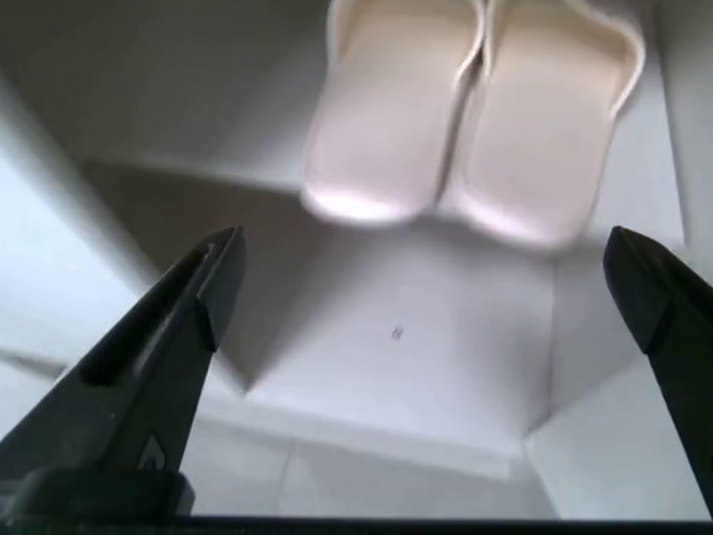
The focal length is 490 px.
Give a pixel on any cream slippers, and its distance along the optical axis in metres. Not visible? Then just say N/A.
<473, 110>, 0.25 meters

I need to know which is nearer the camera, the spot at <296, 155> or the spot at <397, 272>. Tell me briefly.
It's the spot at <296, 155>.

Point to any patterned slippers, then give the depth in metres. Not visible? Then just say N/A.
N/A

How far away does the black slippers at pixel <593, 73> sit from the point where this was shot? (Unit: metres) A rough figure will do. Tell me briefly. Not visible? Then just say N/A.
N/A

